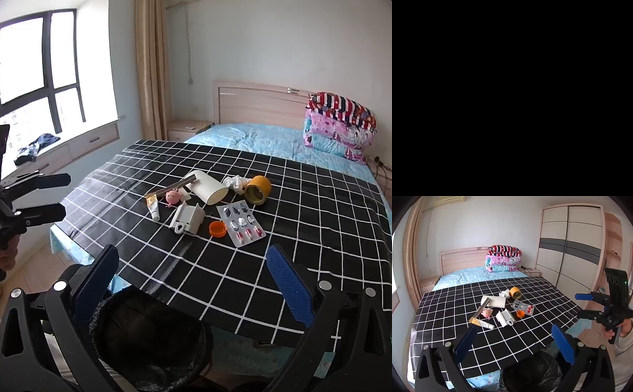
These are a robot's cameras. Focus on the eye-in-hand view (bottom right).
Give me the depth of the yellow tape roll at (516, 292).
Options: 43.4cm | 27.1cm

43.4cm

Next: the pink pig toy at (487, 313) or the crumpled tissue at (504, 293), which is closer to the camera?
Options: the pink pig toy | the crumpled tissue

the pink pig toy

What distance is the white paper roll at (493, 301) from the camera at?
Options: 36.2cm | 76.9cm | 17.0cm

36.2cm

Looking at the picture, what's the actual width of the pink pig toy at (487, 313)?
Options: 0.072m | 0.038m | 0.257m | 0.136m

0.038m

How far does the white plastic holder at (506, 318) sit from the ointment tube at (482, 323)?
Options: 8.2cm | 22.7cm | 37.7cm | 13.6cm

8.2cm

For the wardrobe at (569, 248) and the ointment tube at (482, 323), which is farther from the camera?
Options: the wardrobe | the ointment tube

the wardrobe

